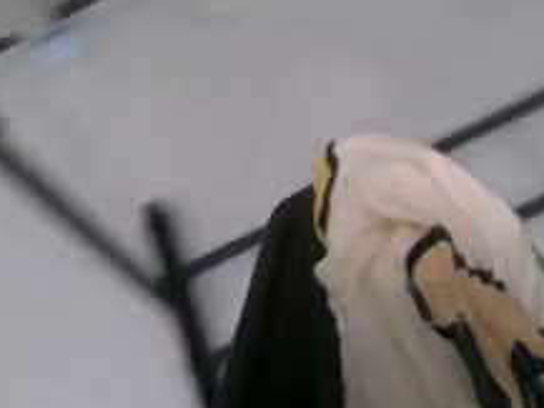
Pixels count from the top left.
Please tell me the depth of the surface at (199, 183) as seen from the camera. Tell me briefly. The camera sees the surface at (199, 183) at a depth of 124 cm.
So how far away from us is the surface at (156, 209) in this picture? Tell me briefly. From where the picture was taken, the surface at (156, 209) is about 119 cm away.
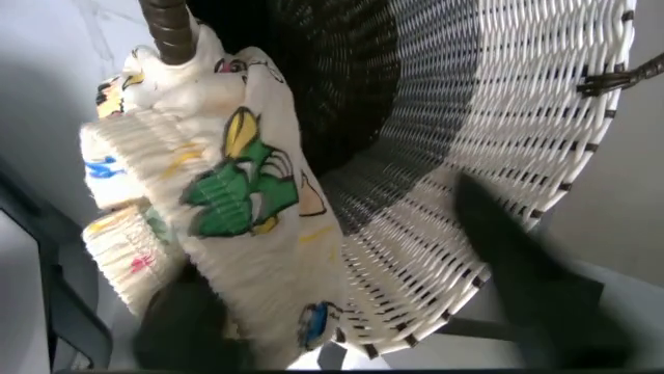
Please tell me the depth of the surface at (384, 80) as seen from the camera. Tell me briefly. The camera sees the surface at (384, 80) at a depth of 52 cm.
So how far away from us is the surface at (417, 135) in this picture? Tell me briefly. From where the picture was taken, the surface at (417, 135) is about 43 cm away.
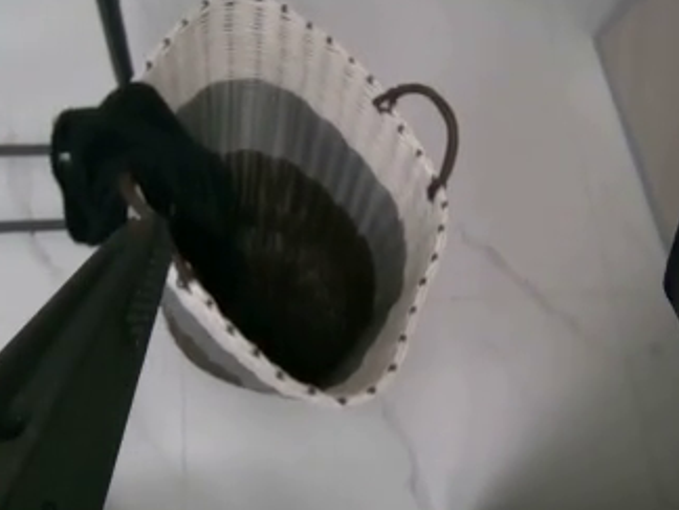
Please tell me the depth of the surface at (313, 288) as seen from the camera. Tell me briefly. The camera sees the surface at (313, 288) at a depth of 118 cm.
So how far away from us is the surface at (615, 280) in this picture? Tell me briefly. From where the picture was taken, the surface at (615, 280) is about 132 cm away.
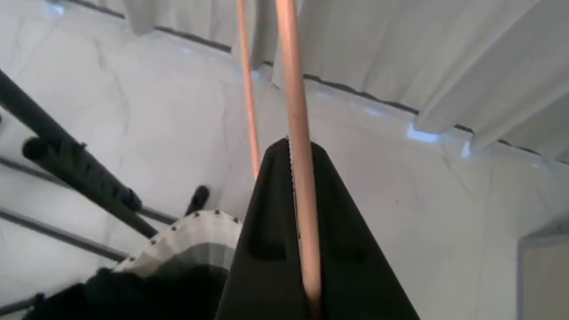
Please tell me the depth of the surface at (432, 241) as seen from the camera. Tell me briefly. The camera sees the surface at (432, 241) at a depth of 112 cm.
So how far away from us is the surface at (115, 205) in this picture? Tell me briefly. From where the picture was taken, the surface at (115, 205) is about 52 cm away.
